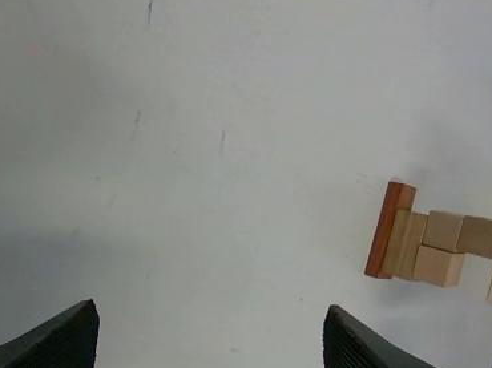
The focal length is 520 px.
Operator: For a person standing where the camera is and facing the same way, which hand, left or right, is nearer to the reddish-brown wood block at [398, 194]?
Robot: right
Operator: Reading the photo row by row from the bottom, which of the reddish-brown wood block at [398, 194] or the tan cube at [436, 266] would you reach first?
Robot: the tan cube
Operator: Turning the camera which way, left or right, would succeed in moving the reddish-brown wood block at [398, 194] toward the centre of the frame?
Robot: right
